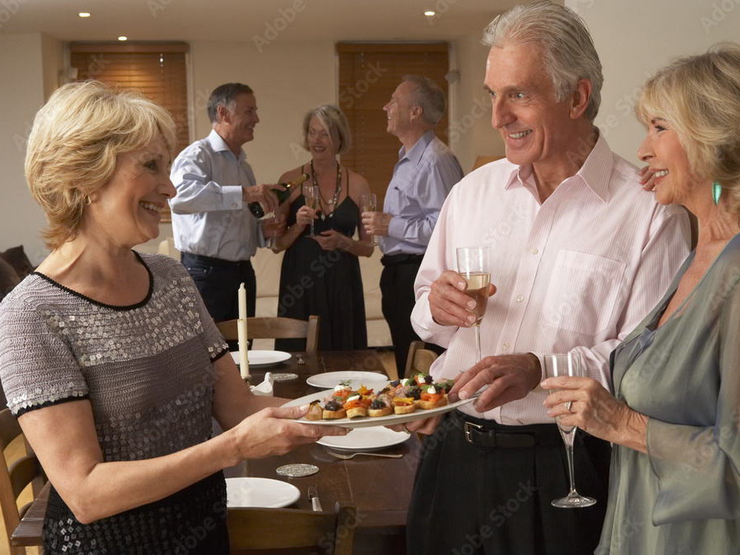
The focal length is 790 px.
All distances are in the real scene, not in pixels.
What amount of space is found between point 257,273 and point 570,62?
584 cm

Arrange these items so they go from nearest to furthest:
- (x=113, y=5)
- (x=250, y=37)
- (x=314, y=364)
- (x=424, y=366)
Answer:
(x=424, y=366) → (x=314, y=364) → (x=113, y=5) → (x=250, y=37)

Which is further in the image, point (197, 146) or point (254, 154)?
point (254, 154)

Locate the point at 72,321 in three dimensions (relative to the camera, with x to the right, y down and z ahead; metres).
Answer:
(-0.49, 0.07, 1.33)

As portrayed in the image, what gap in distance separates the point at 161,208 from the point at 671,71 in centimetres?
94

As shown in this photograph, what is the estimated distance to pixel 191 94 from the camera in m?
8.34

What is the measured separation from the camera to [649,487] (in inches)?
49.9

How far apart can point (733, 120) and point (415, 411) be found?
2.24ft

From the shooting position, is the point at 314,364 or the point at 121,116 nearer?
the point at 121,116

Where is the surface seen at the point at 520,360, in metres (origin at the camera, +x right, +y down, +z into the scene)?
(0.28, 0.15, 1.47)

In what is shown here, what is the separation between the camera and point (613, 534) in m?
1.32

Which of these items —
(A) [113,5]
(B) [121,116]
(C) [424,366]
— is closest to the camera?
(B) [121,116]

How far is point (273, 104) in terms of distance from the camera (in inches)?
331

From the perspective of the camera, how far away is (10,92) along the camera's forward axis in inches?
297

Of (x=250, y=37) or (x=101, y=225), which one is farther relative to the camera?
(x=250, y=37)

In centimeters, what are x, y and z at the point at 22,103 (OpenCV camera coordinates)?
(-328, -164, 755)

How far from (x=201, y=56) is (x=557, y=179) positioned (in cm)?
732

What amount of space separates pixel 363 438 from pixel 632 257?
0.82 m

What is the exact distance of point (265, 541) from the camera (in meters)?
1.26

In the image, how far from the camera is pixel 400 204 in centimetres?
427

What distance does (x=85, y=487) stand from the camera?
4.01ft

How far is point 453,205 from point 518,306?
0.31 m

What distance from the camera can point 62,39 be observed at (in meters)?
8.07
